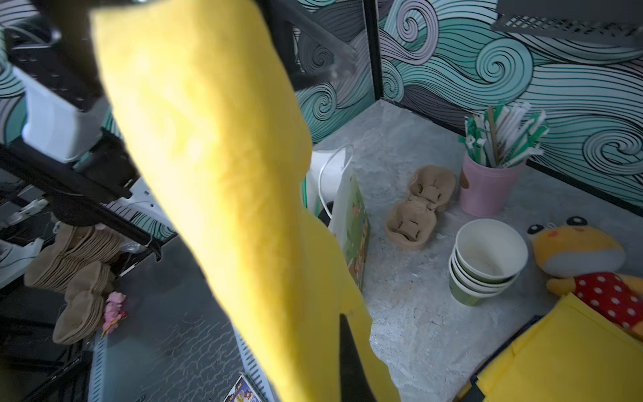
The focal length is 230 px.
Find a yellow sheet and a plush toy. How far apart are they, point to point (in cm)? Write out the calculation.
Yellow sheet: pixel (572, 359), depth ≈ 32.8 cm
Plush toy: pixel (574, 250), depth ≈ 39.4 cm
Gap across the image ≈ 15.4 cm
Depth gap = 39.4 − 32.8 = 6.6 cm
Total distance = √(gap across the image² + depth gap²) = √(15.4² + 6.6²) = 16.8 cm
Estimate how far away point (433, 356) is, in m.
0.423
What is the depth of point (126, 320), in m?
0.652
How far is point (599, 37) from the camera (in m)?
0.311
